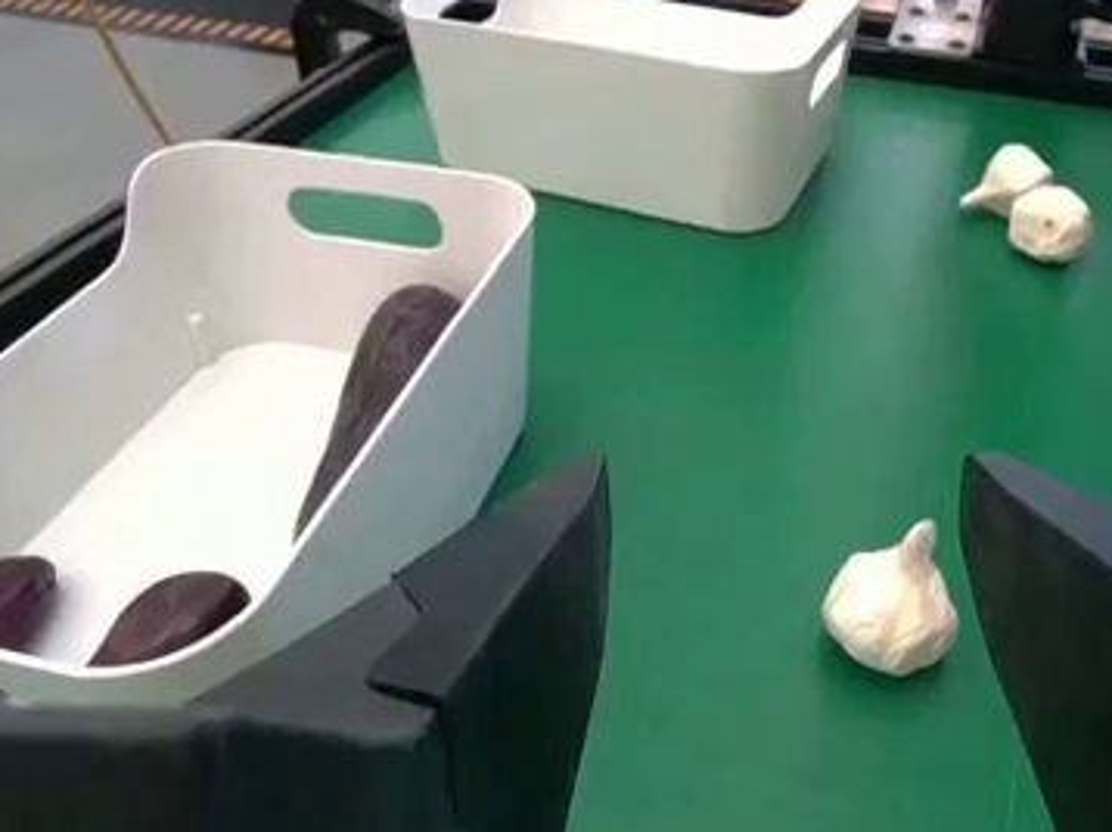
Prompt: Would the garlic bulb be on the left or right hand side of a person looking over the camera's shoulder?
Response: right

Prompt: Once the photo is flipped left to right, which side of the frame holds the garlic bulb, left or right?
Response: left

Prompt: Which side of the smooth plastic bin at (159,454) do I nudge, left or right, so it ends up farther from the middle of the image?
Response: right

